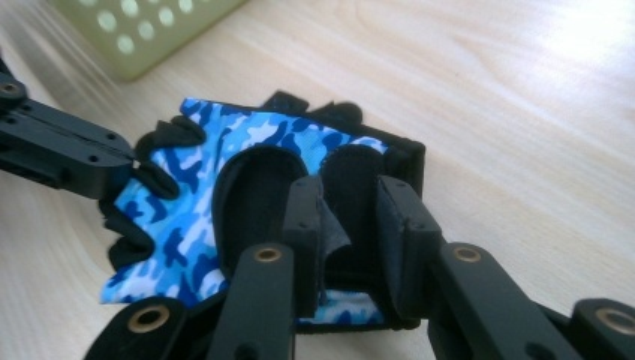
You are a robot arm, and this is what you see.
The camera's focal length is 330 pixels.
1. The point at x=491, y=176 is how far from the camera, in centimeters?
13.6 cm
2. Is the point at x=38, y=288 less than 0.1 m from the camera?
Nope
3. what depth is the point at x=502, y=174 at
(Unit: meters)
0.136 m
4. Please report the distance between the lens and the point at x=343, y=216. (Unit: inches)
3.8 in
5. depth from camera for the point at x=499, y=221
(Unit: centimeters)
12.6 cm
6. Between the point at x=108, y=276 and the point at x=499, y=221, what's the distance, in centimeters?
16.8 cm
